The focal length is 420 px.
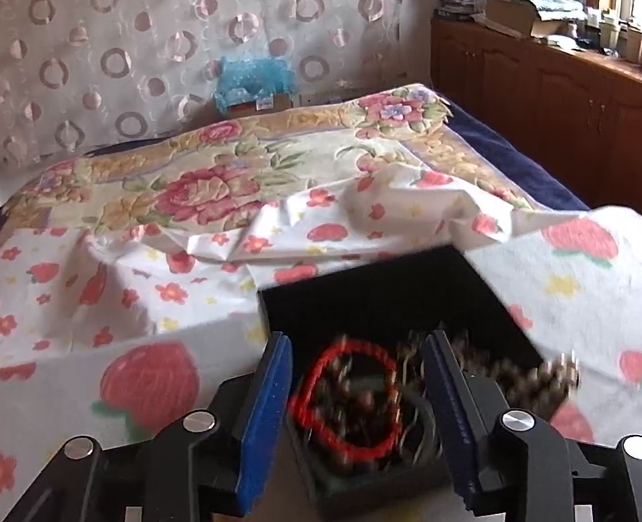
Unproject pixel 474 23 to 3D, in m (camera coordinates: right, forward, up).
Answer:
(0.721, 1.662, 1.142)

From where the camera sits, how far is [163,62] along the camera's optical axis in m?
1.668

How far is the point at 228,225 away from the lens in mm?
880

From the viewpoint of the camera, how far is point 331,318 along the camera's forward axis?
0.255 metres

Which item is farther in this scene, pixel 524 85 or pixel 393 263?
pixel 524 85

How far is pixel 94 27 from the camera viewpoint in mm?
1443

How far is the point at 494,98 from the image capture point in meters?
1.660

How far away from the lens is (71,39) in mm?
1432

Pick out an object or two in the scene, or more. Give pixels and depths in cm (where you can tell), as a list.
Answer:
- brown bead strand (535, 378)
- floral blanket (226, 179): 105.3 cm
- black open box (360, 280): 24.9 cm
- red bead bracelet (320, 388)

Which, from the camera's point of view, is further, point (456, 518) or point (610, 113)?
point (610, 113)

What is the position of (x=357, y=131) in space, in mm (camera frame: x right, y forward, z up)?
(107, 1211, 393)

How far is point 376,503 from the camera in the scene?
0.174 metres

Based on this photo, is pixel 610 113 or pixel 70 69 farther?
pixel 70 69

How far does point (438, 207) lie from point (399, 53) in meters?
1.583

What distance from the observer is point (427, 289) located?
0.857 ft

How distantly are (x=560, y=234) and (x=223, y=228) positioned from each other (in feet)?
2.257

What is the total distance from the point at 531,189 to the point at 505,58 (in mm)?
960

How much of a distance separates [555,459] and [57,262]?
0.942m
